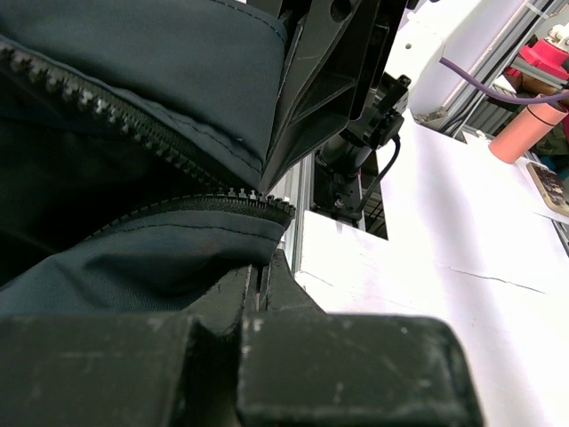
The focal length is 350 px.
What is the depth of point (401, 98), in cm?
39.3
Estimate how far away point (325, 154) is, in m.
0.481
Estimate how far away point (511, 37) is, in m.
0.610
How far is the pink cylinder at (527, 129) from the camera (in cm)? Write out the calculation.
Real size ≈ 6.5 cm
Edge pixels: (517, 117), (538, 141)
Size in the image = √((538 - 517)² + (141 - 117)²) = 32 px
Distance = focal length × real size / size in the image = 350 × 6.5 / 32 = 71.1 cm
